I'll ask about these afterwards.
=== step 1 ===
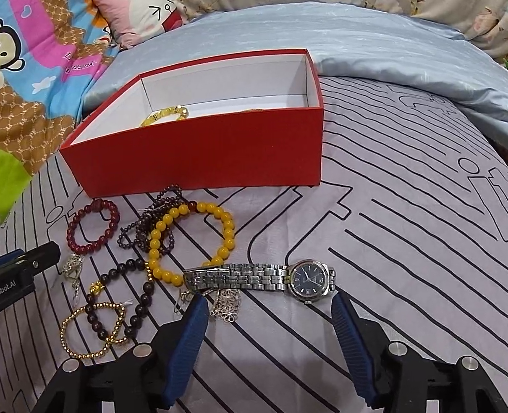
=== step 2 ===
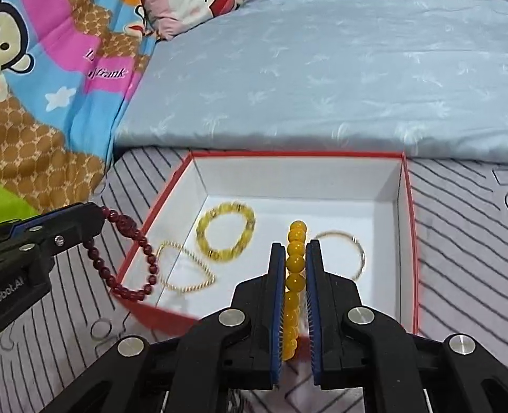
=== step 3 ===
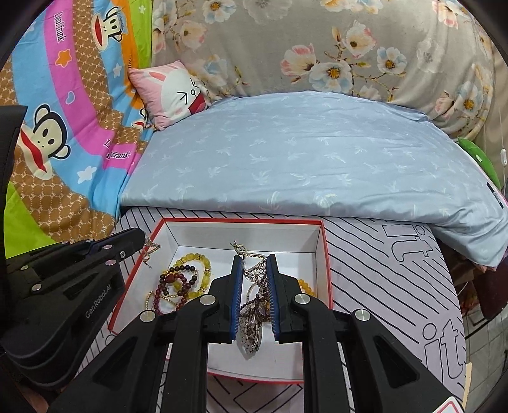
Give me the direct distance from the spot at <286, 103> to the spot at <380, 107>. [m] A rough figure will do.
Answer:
0.48m
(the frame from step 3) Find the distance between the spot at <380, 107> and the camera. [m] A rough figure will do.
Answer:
0.72m
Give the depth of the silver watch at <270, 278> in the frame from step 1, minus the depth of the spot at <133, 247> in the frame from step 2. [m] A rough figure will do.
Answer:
-0.13m
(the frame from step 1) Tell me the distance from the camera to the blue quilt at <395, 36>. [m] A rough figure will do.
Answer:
0.52m
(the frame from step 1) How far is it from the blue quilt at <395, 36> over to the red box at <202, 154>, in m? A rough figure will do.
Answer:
0.69m
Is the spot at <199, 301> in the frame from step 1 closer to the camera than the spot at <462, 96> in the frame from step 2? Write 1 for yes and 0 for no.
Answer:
1
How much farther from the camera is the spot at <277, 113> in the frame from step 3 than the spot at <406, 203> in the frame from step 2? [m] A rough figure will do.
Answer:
0.43m
